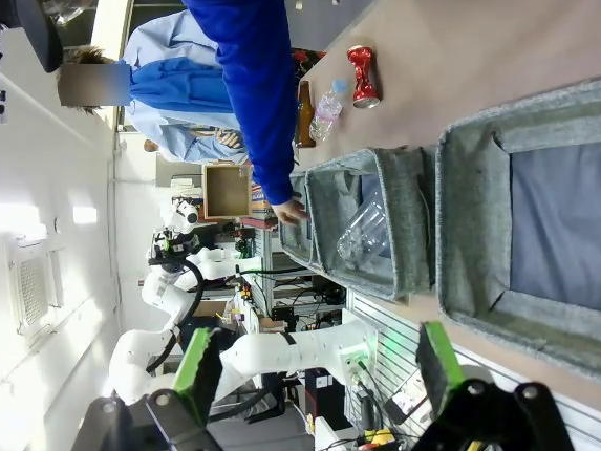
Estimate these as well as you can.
In this image, which is closer: the spot at pixel (343, 237) or the spot at pixel (4, 173)?
(1) the spot at pixel (343, 237)
(2) the spot at pixel (4, 173)
Answer: (1)
Estimate the distance that separates the spot at pixel (343, 237) and the spot at pixel (549, 24).
(1) 84.3 cm
(2) 127.9 cm
(3) 55.6 cm
(4) 36.7 cm
Answer: (3)
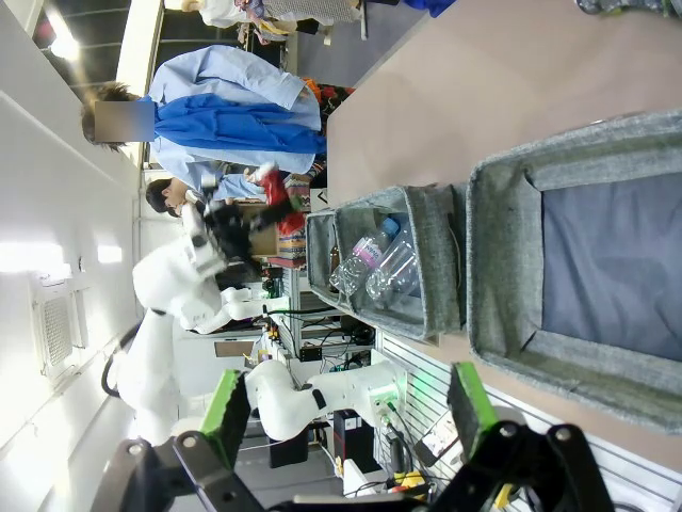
In this image, which is closer: the spot at pixel (161, 292) or the spot at pixel (343, 448)?
(1) the spot at pixel (161, 292)
(2) the spot at pixel (343, 448)
Answer: (1)
Estimate the distance that separates the spot at pixel (134, 114) and the spot at pixel (55, 217).
(1) 222.9 cm
(2) 109.7 cm
Answer: (1)
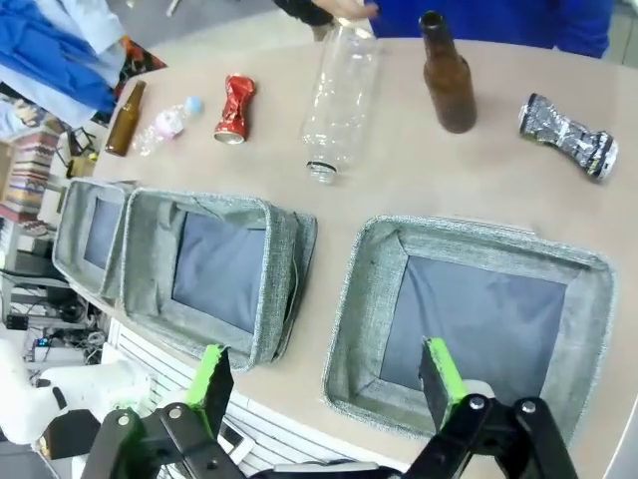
In this image, which is closer: the spot at pixel (232, 59) or the spot at pixel (290, 331)?
(1) the spot at pixel (290, 331)
(2) the spot at pixel (232, 59)
Answer: (1)
Estimate the distance that separates the spot at pixel (232, 59) and the spot at pixel (375, 187).
(1) 19.7 cm
(2) 42.5 cm
Answer: (2)
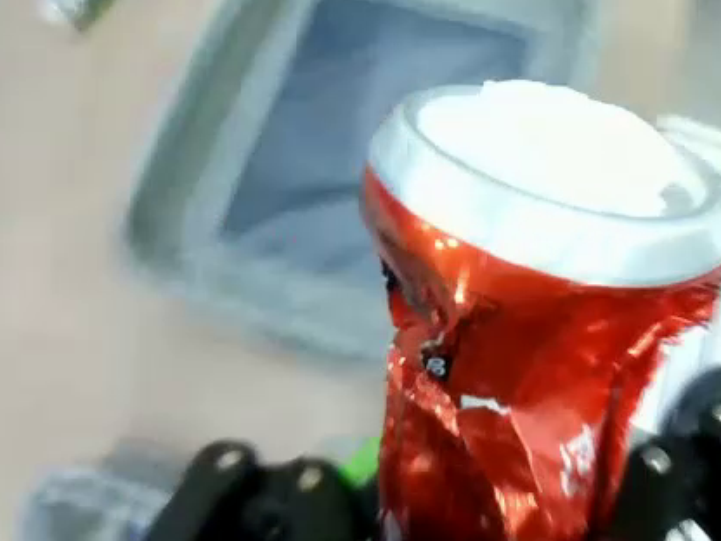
Estimate the distance that separates the spot at pixel (103, 392) and the spot at pixel (255, 77).
(1) 3.5 cm
(2) 12.5 cm
(3) 6.6 cm
(4) 23.6 cm
Answer: (4)
